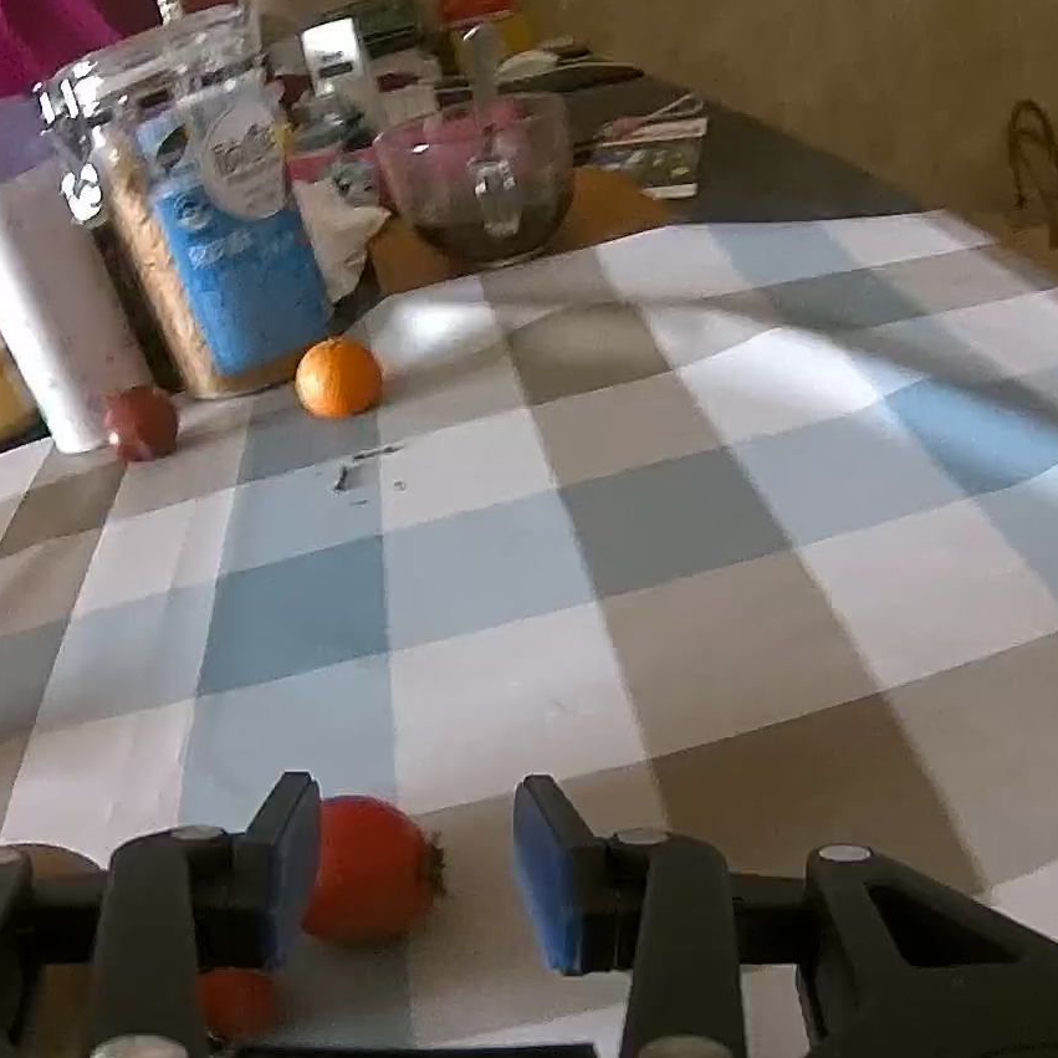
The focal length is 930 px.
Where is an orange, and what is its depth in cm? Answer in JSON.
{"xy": [335, 378], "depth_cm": 39.8}
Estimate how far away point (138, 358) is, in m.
0.469
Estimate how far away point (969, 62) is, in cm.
130.4
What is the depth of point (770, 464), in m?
0.300
